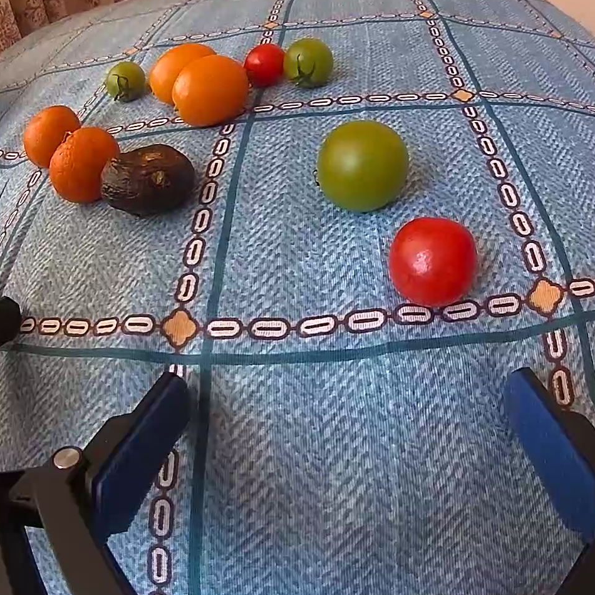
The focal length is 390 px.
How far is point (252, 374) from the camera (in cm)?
11.2
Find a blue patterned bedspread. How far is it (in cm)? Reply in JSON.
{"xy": [351, 503], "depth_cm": 8.9}
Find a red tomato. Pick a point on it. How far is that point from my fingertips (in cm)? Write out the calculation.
Where the fingertips would meet: pixel (349, 370), depth ≈ 12.9 cm
Red tomato: pixel (434, 257), depth ≈ 10.9 cm
Forward = object depth - fingertip depth = 10.9 - 12.9 = -2.0 cm
Right of the fingertips ≈ 2.4 cm
Down from the fingertips ≈ -3.9 cm
Distance = √(forward² + right² + down²) = √((-2.0)² + 2.4² + (-3.9)²) = 5.0 cm
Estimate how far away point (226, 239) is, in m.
0.142
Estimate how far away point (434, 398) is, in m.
0.105
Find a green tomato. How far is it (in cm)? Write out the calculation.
Location: (361, 158)
Opposite edges: (317, 165), (408, 165)
Size in the image = 408 - 317 = 91 px
Real size ≈ 3.2 cm
Depth = focal length × real size / size in the image = 390 × 3.2 / 91 = 13.7 cm
